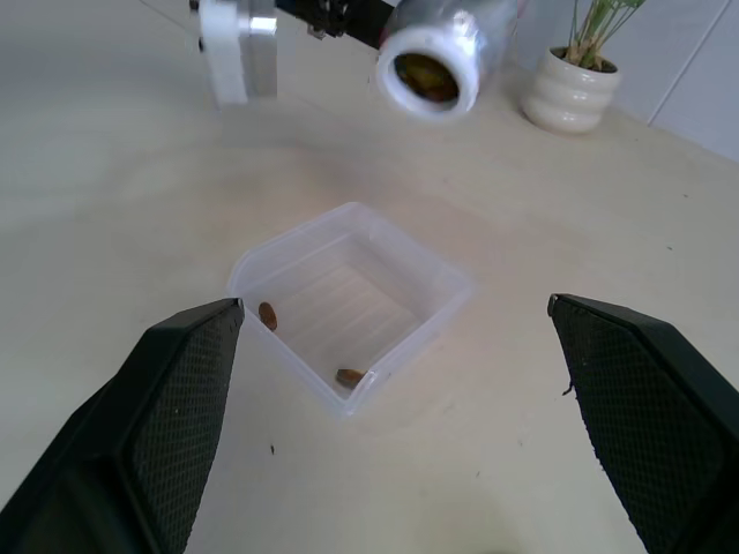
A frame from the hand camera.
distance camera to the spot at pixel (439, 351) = 0.291 meters.
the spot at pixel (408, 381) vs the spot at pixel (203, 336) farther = The spot at pixel (408, 381).
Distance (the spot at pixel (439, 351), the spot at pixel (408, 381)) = 0.032 meters.
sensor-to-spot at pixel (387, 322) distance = 0.302 meters.
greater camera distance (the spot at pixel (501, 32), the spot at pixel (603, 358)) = The spot at pixel (501, 32).
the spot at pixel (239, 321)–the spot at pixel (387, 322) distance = 0.203 meters.
